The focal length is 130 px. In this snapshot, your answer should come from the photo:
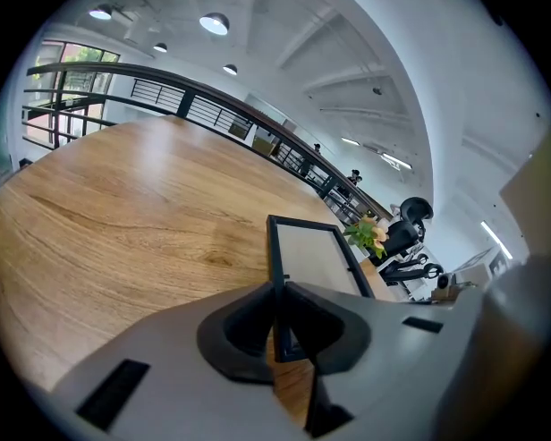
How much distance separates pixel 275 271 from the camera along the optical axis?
12.1cm

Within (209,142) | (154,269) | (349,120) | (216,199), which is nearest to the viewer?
(154,269)

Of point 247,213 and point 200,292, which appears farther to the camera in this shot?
point 247,213

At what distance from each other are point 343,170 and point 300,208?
6.207 m

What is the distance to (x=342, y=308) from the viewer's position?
0.061 meters

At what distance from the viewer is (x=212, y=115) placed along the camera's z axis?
4156mm

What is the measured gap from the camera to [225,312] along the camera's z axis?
62 mm

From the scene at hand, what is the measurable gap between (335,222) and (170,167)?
2.166 feet

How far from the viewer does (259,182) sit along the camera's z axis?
0.422 metres

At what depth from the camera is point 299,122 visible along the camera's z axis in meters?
4.928

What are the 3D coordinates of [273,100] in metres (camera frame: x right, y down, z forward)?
(-0.098, -4.794, 4.324)

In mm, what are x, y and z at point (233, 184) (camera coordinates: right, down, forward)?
(-103, -87, 313)

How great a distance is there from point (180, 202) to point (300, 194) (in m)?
0.505

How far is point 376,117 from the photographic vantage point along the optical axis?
2909 millimetres

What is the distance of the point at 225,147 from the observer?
520mm

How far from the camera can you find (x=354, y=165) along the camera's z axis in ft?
16.565

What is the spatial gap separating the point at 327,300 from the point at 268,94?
640.1cm

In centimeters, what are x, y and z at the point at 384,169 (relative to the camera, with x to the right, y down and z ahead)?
(413.9, -193.3, 413.3)

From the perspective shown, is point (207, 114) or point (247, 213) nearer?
point (247, 213)

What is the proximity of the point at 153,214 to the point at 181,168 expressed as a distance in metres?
0.146

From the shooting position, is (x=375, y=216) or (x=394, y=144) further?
(x=394, y=144)

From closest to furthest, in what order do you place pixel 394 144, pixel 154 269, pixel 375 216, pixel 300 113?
pixel 154 269, pixel 375 216, pixel 394 144, pixel 300 113

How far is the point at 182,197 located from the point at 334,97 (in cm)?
563.7
